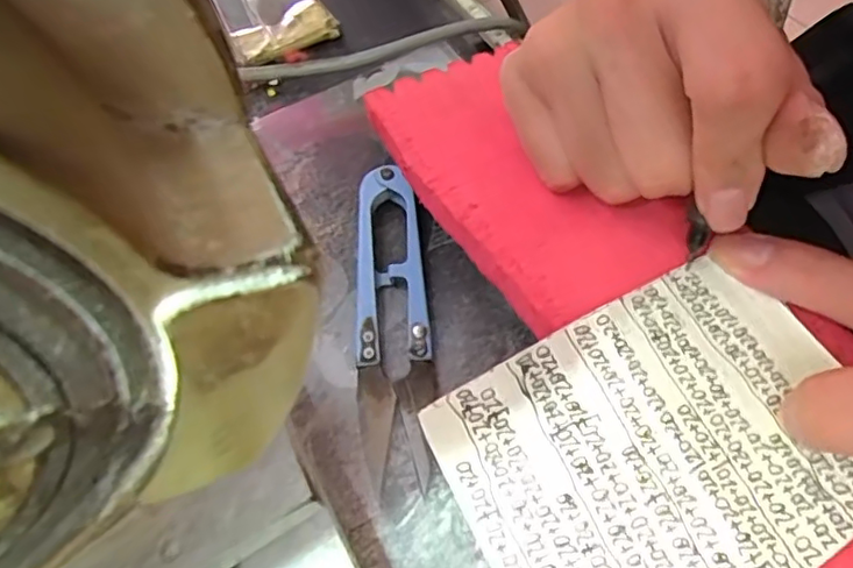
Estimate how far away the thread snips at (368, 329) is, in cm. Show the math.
Endpoints: (370, 170), (383, 493)
Actual size: about 10.0 cm
Apparent size = sqrt((383 - 370)^2 + (493 - 170)^2) = 323 px
Focal length: about 660 px
Depth = focal length * actual size / apparent size = 660 * 10.0 / 323 = 20.4 cm
